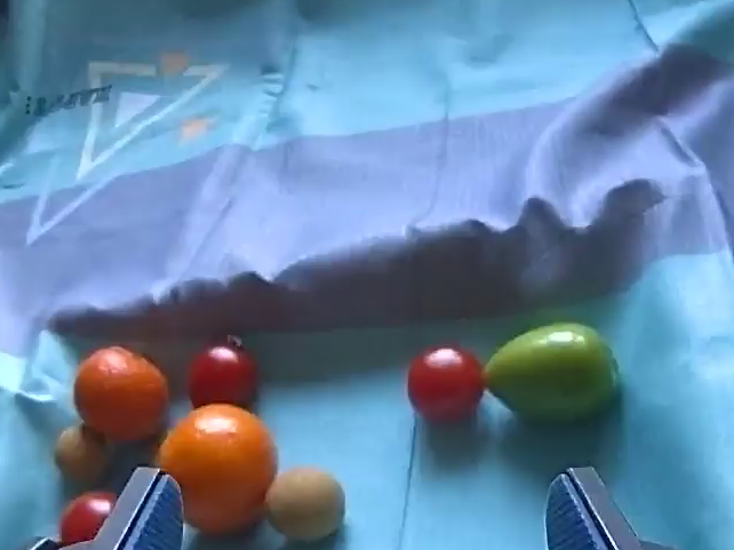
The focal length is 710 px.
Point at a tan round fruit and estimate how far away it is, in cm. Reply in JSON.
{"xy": [301, 500], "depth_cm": 22.6}
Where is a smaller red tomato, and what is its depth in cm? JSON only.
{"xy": [225, 376], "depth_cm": 28.1}
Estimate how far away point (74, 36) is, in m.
0.551
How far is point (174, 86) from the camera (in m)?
0.512
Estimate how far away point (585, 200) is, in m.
0.259
